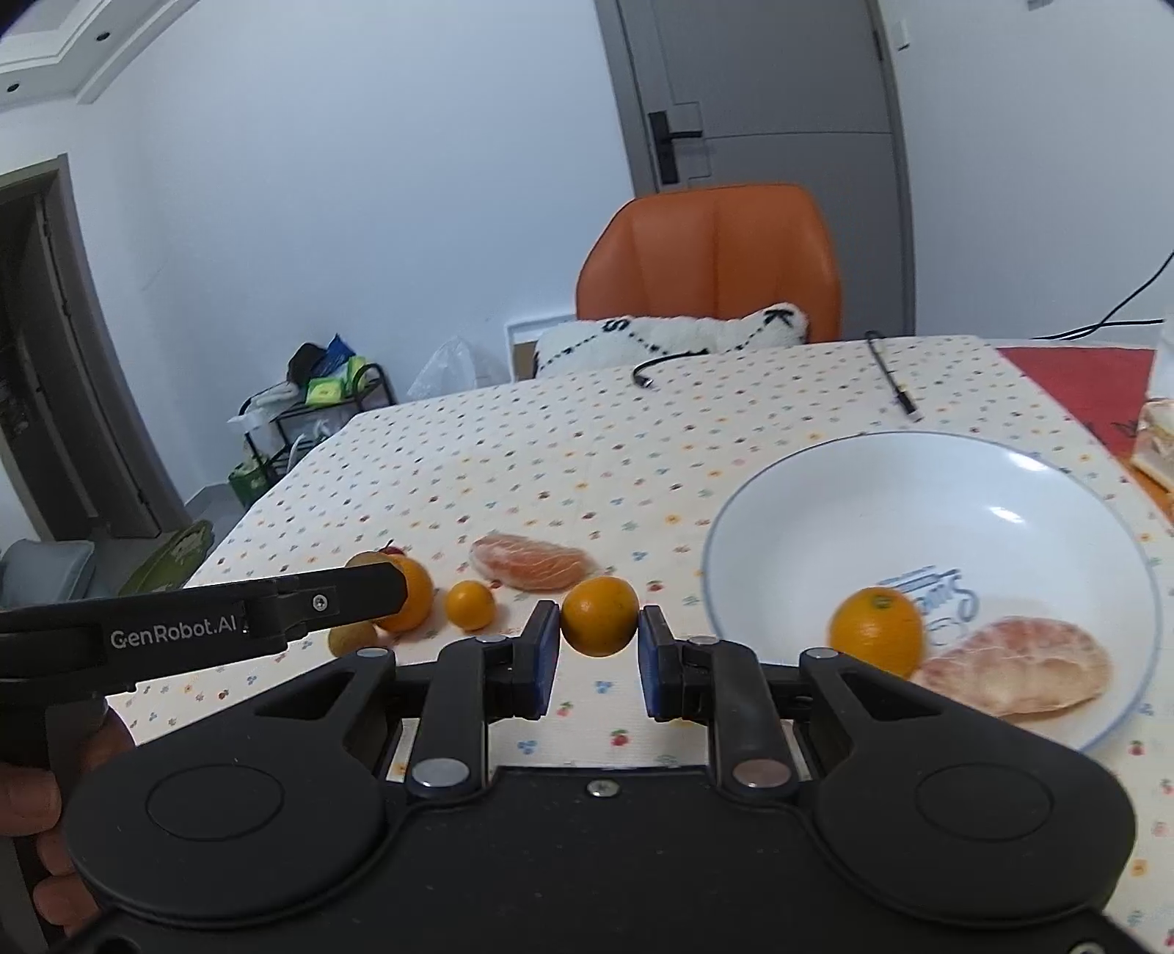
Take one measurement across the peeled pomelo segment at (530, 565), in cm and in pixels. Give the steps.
Physical size ≈ 2.7 cm
Opposite edges: (525, 590), (536, 540)
Apparent size = √((536 - 525)² + (590 - 540)²) = 51 px
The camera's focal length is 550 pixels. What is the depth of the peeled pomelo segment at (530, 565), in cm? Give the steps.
Distance = focal length × physical size / apparent size = 550 × 2.7 / 51 = 29.1 cm
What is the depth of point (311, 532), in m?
0.380
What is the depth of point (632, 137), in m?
1.398
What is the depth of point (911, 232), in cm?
141.4
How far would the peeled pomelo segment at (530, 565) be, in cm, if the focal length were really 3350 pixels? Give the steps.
Distance = focal length × physical size / apparent size = 3350 × 2.7 / 51 = 177.4 cm
